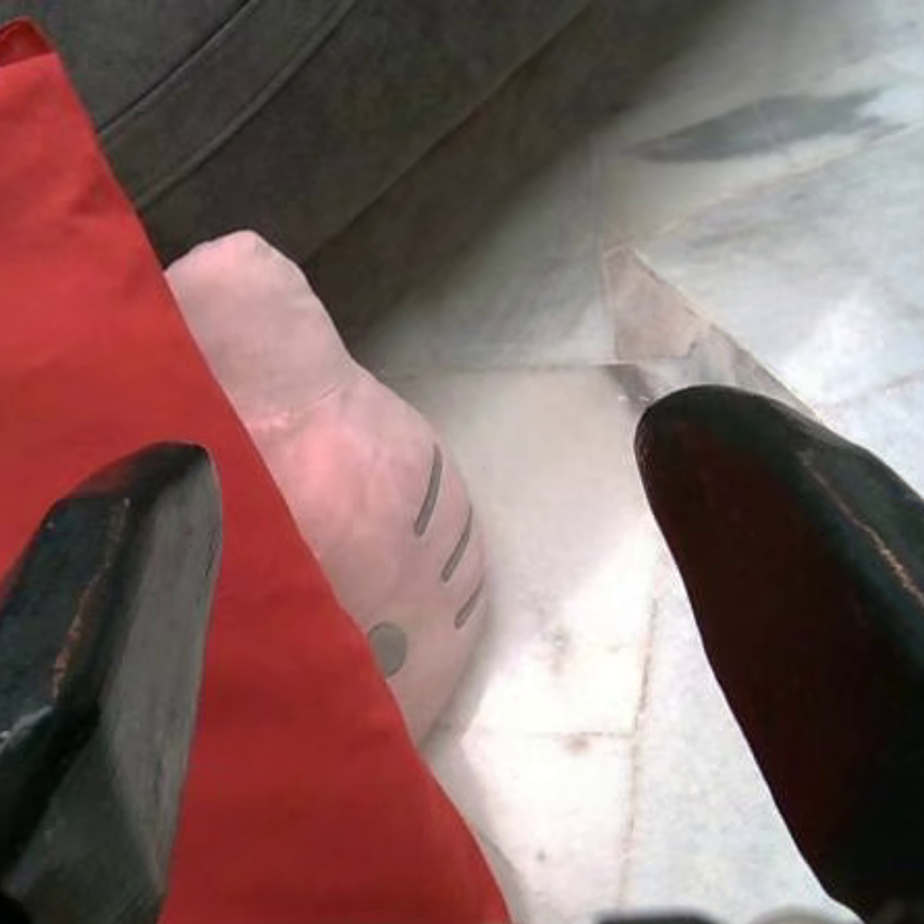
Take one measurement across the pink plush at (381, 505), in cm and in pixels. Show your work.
True size ~ 32.1 cm
Edge pixels: (232, 232), (468, 664)
Size in pixels = sqrt((468 - 232)**2 + (664 - 232)**2) = 492 px
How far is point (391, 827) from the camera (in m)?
0.383
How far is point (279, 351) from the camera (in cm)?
46.7
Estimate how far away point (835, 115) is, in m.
0.790
